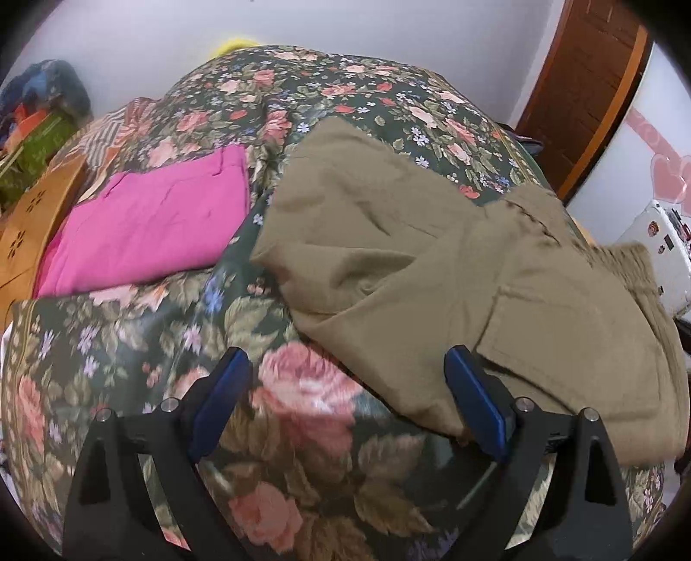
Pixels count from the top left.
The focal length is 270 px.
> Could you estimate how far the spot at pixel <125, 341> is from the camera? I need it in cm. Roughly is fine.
~12cm
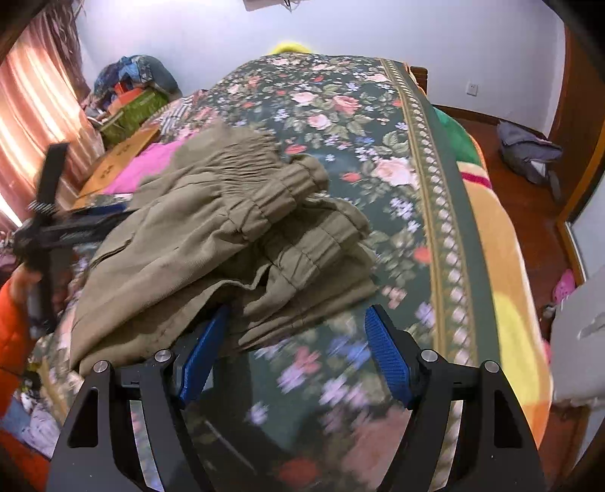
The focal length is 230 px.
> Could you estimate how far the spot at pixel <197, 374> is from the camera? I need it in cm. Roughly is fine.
~7cm
